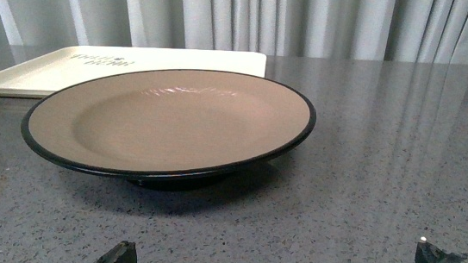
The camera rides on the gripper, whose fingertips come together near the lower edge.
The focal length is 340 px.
L/R offset to the plate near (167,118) from the tips?
left: 7.8 cm
